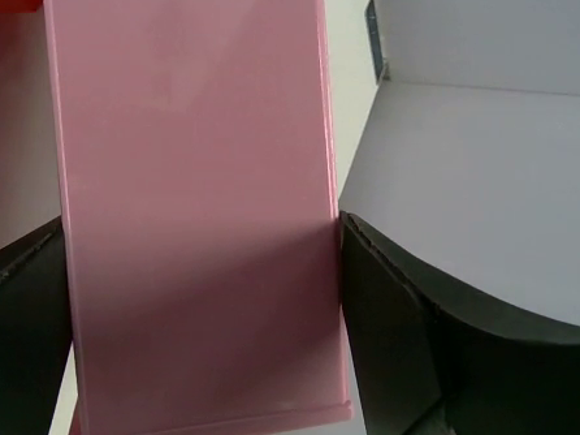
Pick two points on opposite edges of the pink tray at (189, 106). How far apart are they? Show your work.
Physical size ≈ 6.6 cm
Opposite edges: (59, 157), (330, 142)
Apparent size = √((330 - 59)² + (157 - 142)²) = 271 px
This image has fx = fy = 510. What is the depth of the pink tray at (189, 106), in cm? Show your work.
Distance = focal length × physical size / apparent size = 510 × 6.6 / 271 = 12.4 cm
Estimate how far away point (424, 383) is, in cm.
8.1
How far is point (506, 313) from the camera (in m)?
0.077
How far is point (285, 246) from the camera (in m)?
0.128
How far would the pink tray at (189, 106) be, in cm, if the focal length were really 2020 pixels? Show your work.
Distance = focal length × physical size / apparent size = 2020 × 6.6 / 271 = 49.2 cm
